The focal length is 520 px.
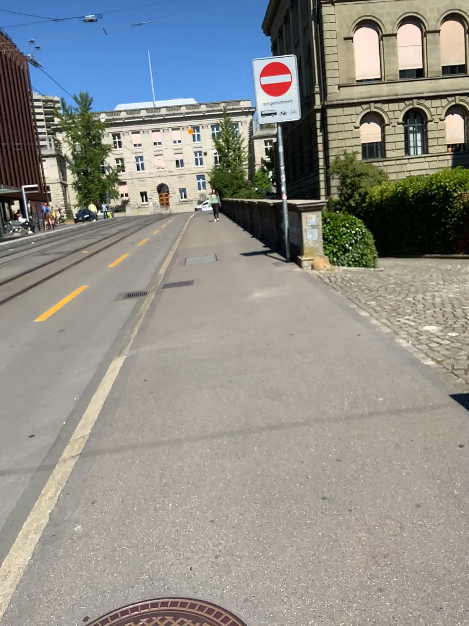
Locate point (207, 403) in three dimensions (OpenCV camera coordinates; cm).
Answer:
(-19, 62, 353)

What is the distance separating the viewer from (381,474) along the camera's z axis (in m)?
2.46

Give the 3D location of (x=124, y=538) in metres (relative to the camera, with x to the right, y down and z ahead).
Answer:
(-0.47, 0.96, 2.23)

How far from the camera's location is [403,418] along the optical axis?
3039mm

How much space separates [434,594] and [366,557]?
264mm

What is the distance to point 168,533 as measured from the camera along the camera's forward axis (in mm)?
2225

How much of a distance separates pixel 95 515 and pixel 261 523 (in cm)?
78

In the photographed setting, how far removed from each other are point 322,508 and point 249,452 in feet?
2.08

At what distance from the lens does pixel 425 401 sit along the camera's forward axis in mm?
3234

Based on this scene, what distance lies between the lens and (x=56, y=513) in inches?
97.9

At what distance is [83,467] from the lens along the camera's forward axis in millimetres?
2867

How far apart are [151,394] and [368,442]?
5.49 feet

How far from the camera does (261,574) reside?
1.92m

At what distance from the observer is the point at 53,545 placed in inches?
88.6

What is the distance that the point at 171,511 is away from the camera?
7.79ft

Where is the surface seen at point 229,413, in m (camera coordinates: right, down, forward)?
(-0.04, 0.65, 3.33)
